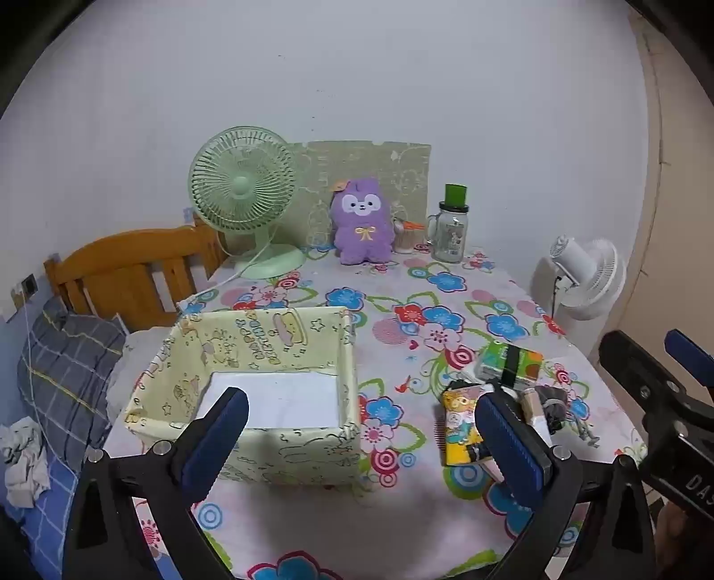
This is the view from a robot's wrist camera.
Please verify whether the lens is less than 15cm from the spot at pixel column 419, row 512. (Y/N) N
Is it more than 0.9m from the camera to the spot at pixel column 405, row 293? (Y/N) N
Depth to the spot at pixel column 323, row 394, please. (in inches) 11.7in
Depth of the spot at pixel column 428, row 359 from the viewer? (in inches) 14.1in
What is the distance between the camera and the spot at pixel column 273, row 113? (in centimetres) 52.5cm
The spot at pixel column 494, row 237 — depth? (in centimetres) 75.2cm
